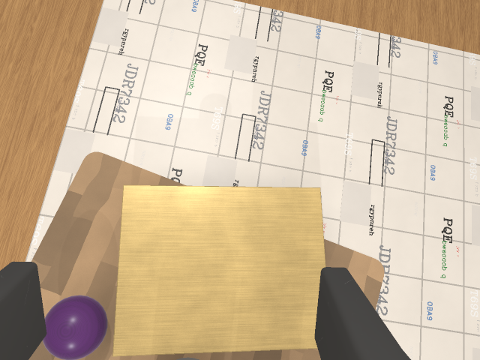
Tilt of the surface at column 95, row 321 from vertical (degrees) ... 36
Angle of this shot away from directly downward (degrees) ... 16
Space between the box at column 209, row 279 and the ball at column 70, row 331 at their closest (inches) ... 0.4
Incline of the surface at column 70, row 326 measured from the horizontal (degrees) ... 9
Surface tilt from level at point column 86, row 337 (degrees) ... 38
